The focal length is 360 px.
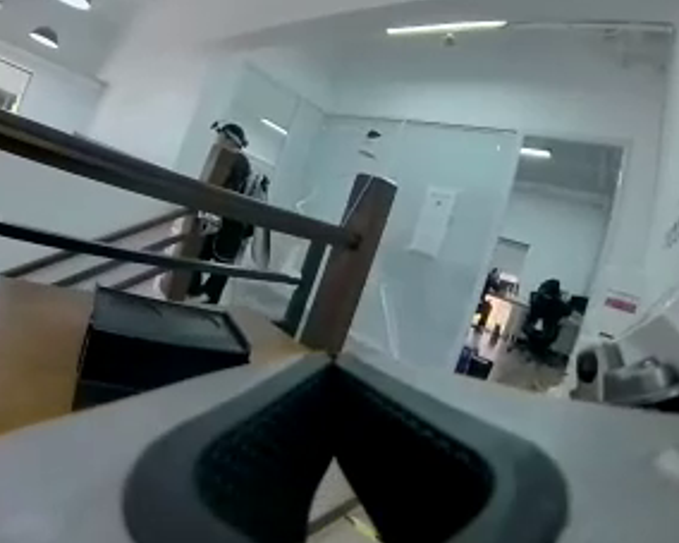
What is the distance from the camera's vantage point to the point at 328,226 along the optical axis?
1.418 metres

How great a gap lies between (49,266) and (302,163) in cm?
306.1

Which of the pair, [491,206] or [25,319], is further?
[491,206]

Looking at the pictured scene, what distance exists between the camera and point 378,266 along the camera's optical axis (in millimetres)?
3682

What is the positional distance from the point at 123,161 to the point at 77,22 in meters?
6.204

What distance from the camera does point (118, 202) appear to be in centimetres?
212.0

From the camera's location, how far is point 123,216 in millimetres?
2151

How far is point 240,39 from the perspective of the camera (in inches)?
92.11

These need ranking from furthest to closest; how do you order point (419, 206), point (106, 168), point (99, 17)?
point (99, 17)
point (419, 206)
point (106, 168)

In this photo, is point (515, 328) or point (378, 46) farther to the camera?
point (515, 328)

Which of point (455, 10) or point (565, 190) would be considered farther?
point (565, 190)

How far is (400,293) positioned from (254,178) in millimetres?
1804

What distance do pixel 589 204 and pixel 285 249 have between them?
4.413m

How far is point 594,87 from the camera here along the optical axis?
2465 millimetres

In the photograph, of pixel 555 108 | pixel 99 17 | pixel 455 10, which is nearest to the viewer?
pixel 455 10

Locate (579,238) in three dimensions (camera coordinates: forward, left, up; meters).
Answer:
(4.834, -3.540, 0.342)

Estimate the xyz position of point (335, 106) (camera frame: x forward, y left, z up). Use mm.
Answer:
(4044, 37, 1981)

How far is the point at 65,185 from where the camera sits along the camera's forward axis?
1.831 m

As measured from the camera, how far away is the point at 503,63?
2903 mm

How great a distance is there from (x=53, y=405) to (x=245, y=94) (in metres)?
3.826

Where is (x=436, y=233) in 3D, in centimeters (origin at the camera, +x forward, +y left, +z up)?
(335.7, -91.3, 34.0)

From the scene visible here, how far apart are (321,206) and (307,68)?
1.697 metres

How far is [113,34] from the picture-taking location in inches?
177.14
